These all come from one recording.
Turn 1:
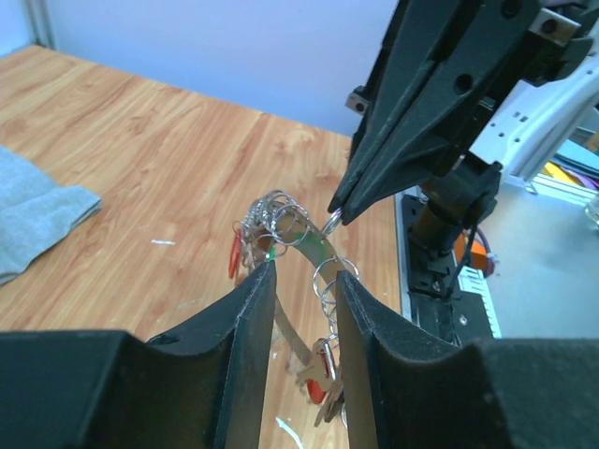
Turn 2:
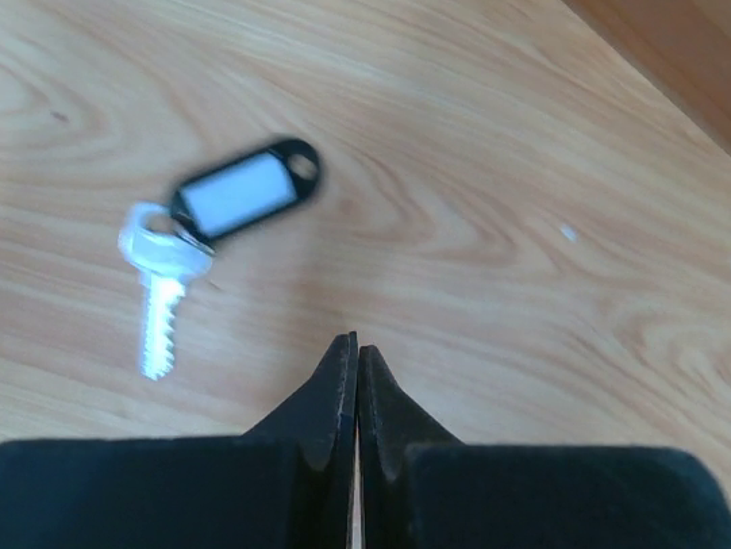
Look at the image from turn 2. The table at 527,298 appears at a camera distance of 17.5 centimetres.
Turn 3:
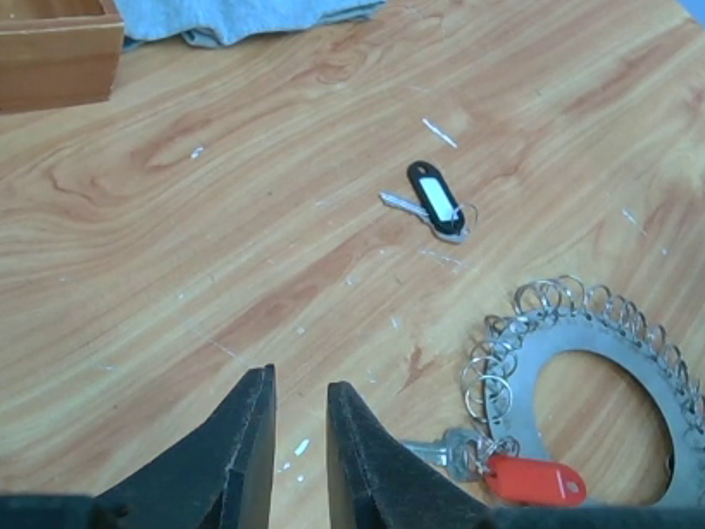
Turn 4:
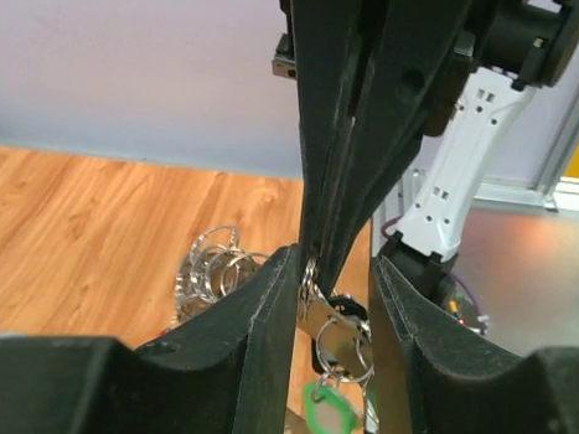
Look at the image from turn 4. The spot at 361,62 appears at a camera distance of 14.5 centimetres.
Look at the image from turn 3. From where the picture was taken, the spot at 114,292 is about 27.7 centimetres away.
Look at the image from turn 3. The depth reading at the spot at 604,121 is 50.2 centimetres.
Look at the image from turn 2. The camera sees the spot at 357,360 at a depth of 12.6 centimetres.
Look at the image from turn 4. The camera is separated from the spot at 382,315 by 9.9 centimetres.
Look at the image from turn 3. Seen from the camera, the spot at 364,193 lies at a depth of 36.7 centimetres.
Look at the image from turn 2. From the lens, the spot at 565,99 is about 17.2 centimetres away.
